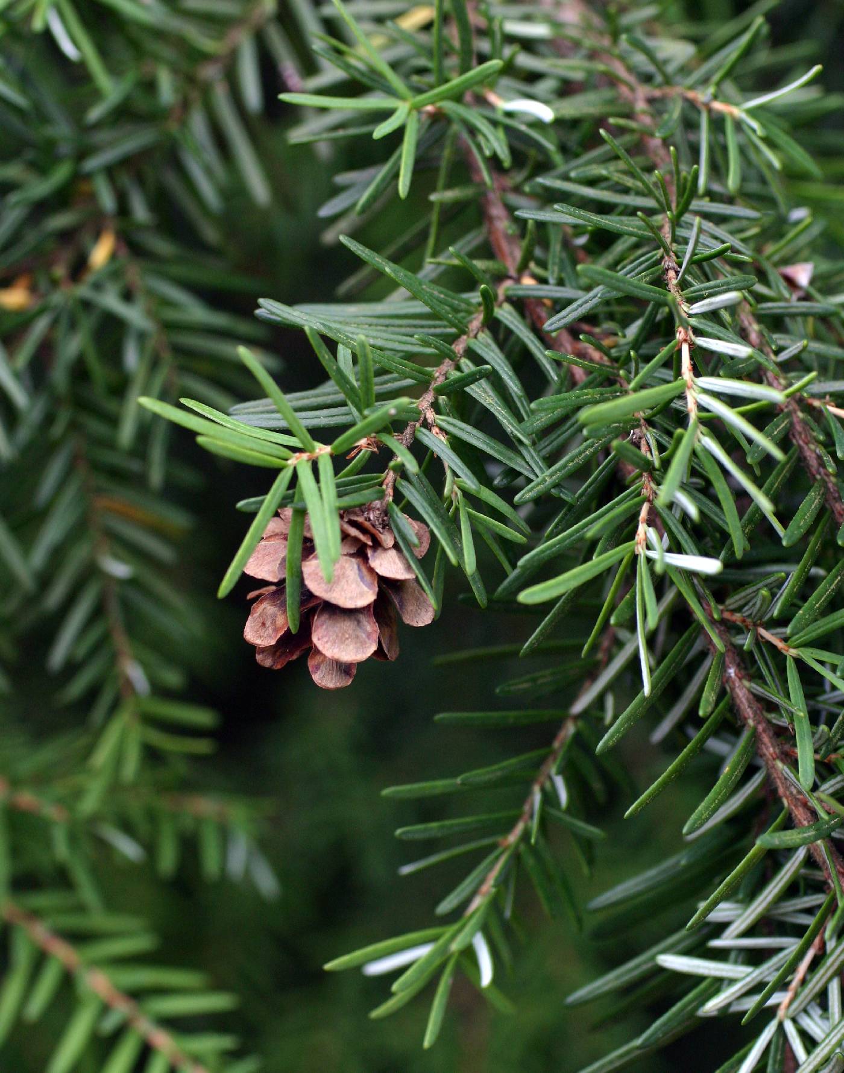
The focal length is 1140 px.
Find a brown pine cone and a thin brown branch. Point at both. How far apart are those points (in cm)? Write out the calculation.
Brown pine cone: at (336, 601), depth ~ 10.9 cm
Thin brown branch: at (538, 785), depth ~ 14.4 cm
Difference across the image ~ 3.4 cm
Depth difference = 14.4 - 10.9 = 3.5 cm
Total distance = sqrt(difference across the image**2 + depth difference**2) = sqrt(3.4**2 + 3.5**2) = 4.9 cm
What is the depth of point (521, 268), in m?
0.141
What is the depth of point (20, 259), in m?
0.197
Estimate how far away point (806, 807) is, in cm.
12.1
